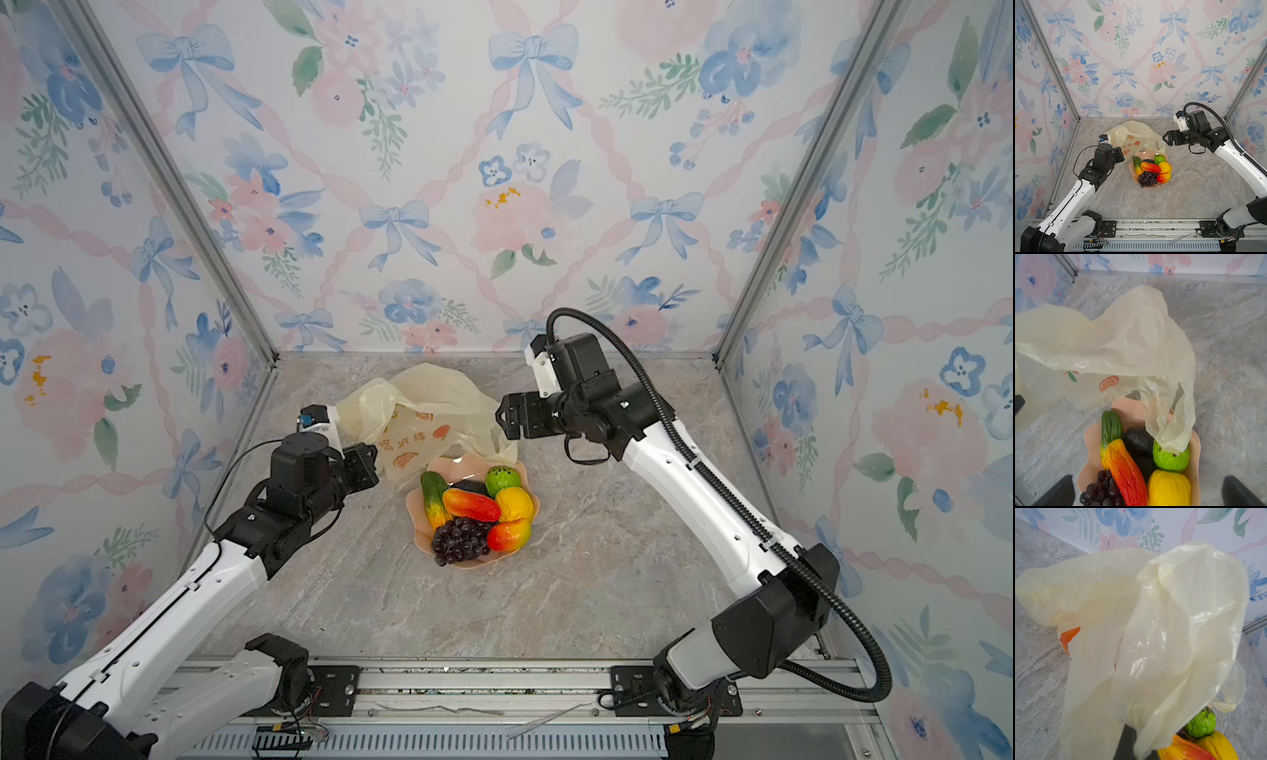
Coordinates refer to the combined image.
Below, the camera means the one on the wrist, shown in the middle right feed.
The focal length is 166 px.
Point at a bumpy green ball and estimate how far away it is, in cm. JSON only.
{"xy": [1170, 459], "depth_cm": 27.2}
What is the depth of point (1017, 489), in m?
0.470
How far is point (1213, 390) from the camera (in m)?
0.363
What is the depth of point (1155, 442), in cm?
29.8
